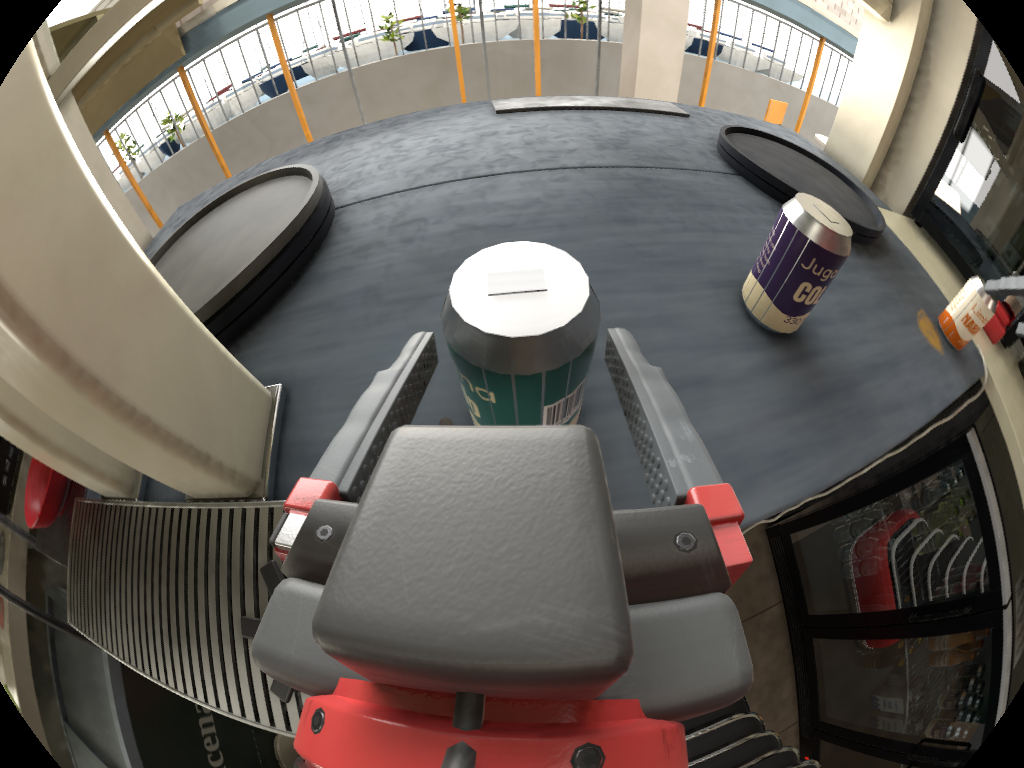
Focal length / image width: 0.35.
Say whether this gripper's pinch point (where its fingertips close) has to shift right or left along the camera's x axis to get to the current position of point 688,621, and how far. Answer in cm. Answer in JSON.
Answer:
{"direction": "right", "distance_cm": 2.3}

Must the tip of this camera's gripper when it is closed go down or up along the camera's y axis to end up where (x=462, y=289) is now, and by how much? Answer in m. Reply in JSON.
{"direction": "up", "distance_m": 0.018}

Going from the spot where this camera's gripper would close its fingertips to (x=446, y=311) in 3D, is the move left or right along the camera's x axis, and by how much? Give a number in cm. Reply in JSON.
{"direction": "left", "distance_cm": 3.0}

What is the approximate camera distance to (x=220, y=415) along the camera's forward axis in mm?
171

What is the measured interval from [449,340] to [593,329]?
0.184 ft

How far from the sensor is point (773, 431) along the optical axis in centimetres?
21.1

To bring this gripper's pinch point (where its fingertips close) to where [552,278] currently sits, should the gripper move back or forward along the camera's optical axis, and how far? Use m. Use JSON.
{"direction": "back", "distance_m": 0.035}

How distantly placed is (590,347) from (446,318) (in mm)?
58

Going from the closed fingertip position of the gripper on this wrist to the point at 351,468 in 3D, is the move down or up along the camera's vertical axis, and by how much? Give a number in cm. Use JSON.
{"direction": "down", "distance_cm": 4.1}

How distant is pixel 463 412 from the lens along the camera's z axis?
23.5cm

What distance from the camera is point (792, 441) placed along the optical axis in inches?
8.07

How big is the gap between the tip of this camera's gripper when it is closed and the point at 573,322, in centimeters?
4.7

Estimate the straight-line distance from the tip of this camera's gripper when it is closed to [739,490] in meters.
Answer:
0.171

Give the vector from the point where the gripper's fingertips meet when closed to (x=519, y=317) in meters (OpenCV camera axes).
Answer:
(-0.001, -0.005, -0.044)

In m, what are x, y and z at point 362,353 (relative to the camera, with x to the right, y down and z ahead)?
(-0.119, -0.024, 0.266)

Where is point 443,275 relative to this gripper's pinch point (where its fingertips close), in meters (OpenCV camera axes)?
(-0.065, -0.079, 0.138)

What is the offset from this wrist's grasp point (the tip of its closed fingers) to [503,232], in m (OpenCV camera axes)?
(-0.012, -0.133, 0.168)

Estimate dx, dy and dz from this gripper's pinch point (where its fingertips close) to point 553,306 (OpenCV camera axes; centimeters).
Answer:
(1.1, -0.9, -4.2)

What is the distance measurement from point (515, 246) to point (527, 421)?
0.078 meters

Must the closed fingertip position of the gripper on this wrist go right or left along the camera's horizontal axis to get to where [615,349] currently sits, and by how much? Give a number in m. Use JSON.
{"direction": "right", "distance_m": 0.039}
